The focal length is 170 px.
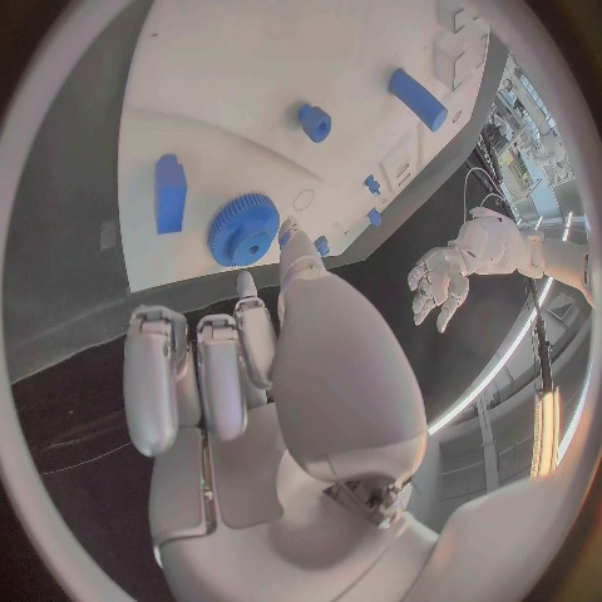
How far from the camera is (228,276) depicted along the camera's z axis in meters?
0.186

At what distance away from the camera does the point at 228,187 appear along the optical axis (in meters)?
0.097

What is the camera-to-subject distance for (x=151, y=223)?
7.7 centimetres

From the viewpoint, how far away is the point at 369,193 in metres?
0.218

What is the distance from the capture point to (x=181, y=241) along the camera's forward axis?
0.343 feet

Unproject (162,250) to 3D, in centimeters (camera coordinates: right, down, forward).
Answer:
(-9.6, -2.9, 9.8)

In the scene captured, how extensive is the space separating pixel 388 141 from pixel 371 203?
0.124m

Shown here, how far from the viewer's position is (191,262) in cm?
12.9

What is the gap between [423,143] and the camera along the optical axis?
157 mm

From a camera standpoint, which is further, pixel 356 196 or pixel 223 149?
pixel 356 196

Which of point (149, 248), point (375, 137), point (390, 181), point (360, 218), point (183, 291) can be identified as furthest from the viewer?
point (360, 218)

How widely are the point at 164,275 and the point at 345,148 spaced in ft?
0.561

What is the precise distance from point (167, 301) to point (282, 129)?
0.161 m

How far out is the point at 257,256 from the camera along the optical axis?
14.3cm

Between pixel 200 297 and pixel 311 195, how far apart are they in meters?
0.154

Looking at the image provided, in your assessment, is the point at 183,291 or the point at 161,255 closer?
the point at 161,255

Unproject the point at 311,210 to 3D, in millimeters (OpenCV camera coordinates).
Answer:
(18, -80, 176)

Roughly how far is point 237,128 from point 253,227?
61 millimetres

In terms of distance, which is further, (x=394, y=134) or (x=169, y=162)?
(x=394, y=134)

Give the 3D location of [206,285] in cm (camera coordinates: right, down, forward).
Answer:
(-9.8, -1.3, 17.0)

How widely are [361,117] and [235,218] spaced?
0.368ft

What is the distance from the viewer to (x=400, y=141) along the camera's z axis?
14.0 centimetres

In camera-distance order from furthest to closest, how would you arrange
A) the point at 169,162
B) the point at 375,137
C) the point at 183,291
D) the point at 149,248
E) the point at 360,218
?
the point at 360,218 > the point at 183,291 > the point at 375,137 > the point at 149,248 > the point at 169,162
